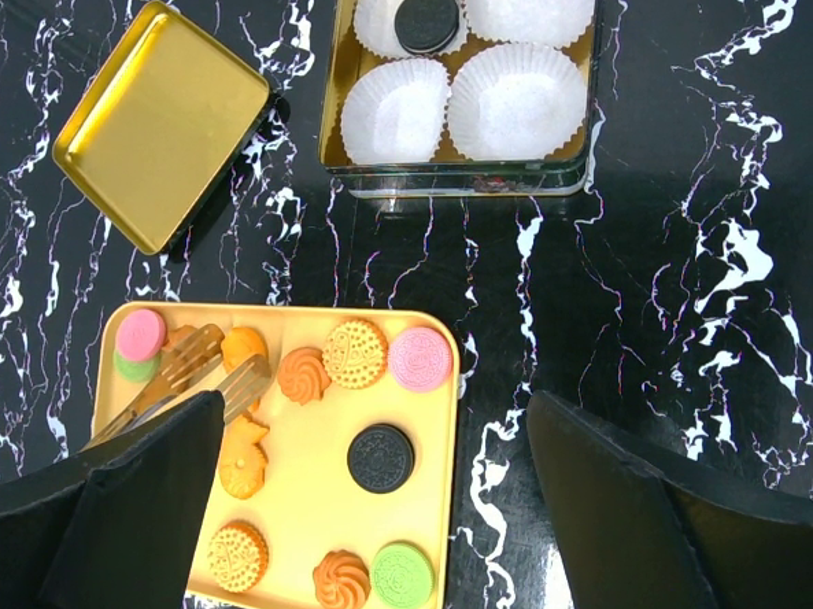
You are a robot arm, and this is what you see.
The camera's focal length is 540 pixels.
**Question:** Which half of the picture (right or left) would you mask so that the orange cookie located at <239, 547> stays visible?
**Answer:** right

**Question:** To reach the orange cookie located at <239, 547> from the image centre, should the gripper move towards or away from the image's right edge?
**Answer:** away from

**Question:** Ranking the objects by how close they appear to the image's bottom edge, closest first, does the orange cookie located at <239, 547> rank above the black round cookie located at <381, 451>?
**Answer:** yes

